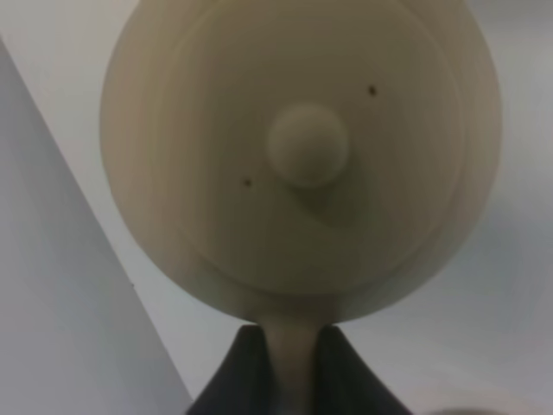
The estimated depth of the point at (x=189, y=373) from the camera is 11.7 inches.
As the crow flies, the point at (x=512, y=150) to the point at (x=56, y=26) is 7.6 inches.
The depth offset of the point at (x=50, y=326) relative to the point at (x=512, y=150) is 4.0 inches.
The distance between the camera and the point at (x=513, y=106) comes out to 6.9 inches.
The camera sees the point at (x=190, y=367) at a depth of 11.6 inches.
